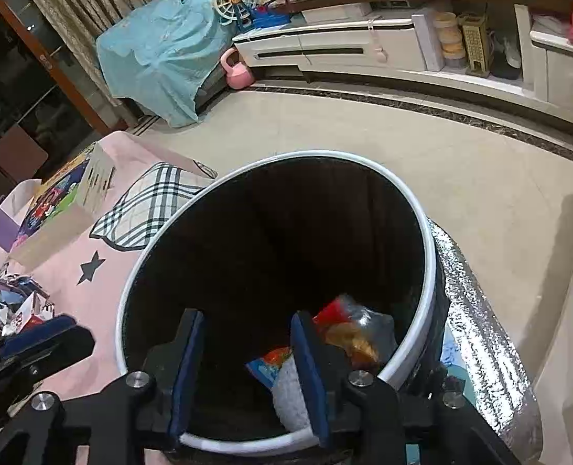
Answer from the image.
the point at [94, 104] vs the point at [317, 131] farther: The point at [94, 104].
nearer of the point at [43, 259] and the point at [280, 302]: The point at [280, 302].
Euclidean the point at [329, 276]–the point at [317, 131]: 1042 mm.
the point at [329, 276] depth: 284 mm.
